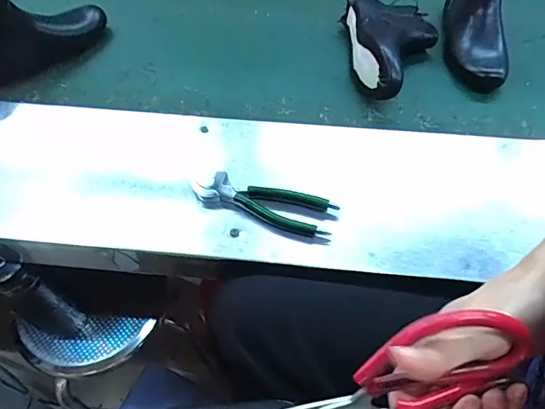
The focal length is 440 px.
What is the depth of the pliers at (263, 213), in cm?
55.6
